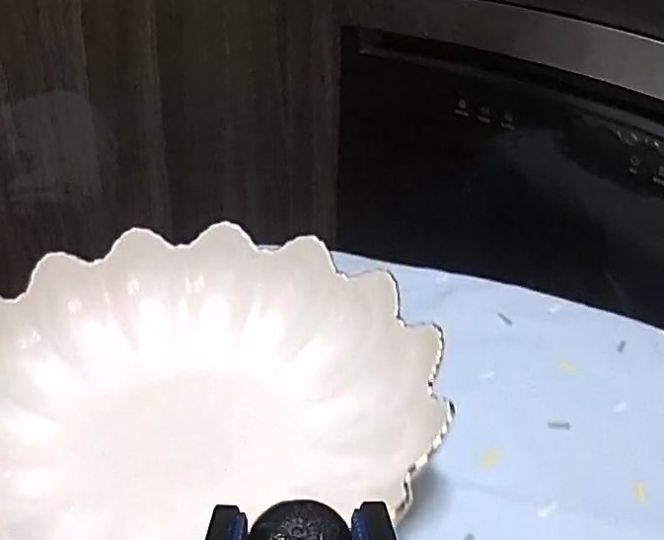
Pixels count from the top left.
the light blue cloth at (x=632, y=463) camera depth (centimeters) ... 32.3
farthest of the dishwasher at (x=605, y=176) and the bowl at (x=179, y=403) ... dishwasher
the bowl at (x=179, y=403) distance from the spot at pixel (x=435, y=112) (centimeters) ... 41.9
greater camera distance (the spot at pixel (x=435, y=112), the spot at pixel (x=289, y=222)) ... spot at pixel (x=289, y=222)
